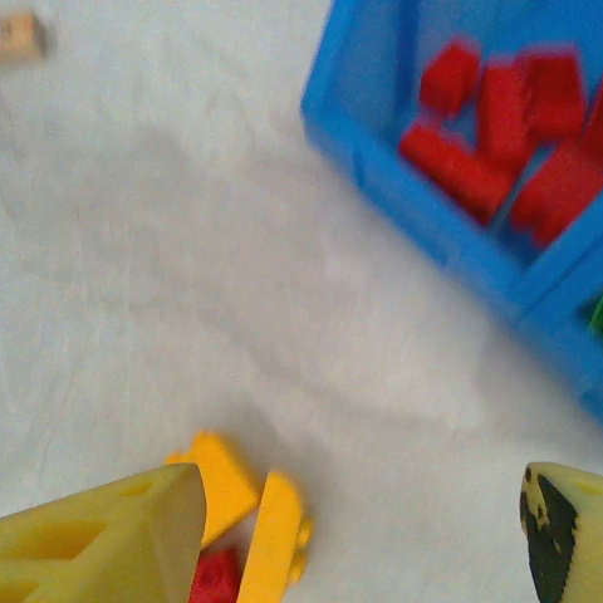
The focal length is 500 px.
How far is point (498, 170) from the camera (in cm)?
26.5
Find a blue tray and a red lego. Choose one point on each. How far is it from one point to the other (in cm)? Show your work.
Blue tray: at (358, 103), depth ≈ 26.4 cm
Red lego: at (449, 87), depth ≈ 28.1 cm
Gap across the image ≈ 5.4 cm
Depth gap = 28.1 - 26.4 = 1.7 cm
Distance = √(gap across the image² + depth gap²) = √(5.4² + 1.7²) = 5.7 cm
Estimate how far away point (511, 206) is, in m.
0.27
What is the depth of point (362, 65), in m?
0.24
